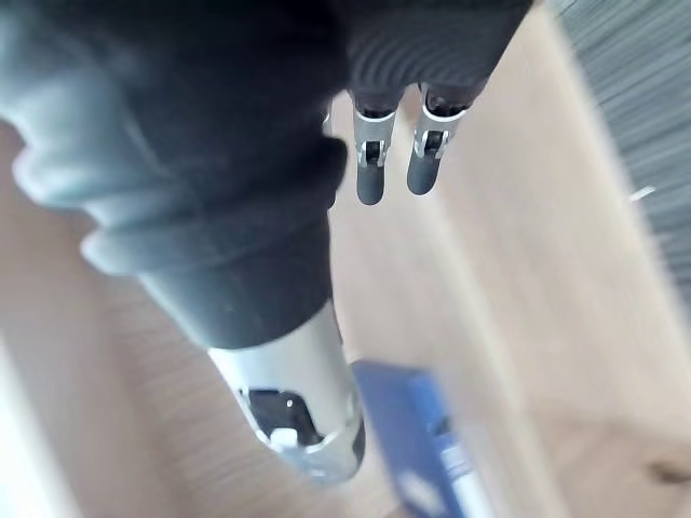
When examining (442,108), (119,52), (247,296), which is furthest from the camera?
(442,108)

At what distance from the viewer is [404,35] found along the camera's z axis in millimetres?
64

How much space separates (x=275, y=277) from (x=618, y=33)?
0.748 metres

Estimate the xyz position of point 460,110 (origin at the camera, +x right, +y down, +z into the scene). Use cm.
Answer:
(4.9, -6.3, 12.8)

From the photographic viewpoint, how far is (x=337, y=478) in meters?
0.087

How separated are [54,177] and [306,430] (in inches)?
2.65

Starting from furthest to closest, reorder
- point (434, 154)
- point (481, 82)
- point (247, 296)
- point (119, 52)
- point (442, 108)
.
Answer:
point (434, 154), point (442, 108), point (481, 82), point (247, 296), point (119, 52)

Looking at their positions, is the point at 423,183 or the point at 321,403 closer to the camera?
the point at 321,403

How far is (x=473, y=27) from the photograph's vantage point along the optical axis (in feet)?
0.213

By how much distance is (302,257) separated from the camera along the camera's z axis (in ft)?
0.210

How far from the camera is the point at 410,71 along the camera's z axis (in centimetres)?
7.6

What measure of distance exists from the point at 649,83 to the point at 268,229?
2.389 ft

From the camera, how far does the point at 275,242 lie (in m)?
0.058

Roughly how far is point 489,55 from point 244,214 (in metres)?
0.070

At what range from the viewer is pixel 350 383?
0.259 ft

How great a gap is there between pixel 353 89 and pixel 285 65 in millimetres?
28

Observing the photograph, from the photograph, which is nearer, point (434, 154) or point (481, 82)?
point (481, 82)

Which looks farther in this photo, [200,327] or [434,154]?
[434,154]

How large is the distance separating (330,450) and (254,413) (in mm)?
21

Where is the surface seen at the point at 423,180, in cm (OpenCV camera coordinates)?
(4.8, -4.9, 17.5)

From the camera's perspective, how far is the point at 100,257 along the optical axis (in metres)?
0.056

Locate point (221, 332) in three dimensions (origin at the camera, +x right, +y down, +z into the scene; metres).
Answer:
(-0.022, 0.012, 0.064)

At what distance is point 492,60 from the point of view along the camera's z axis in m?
0.082
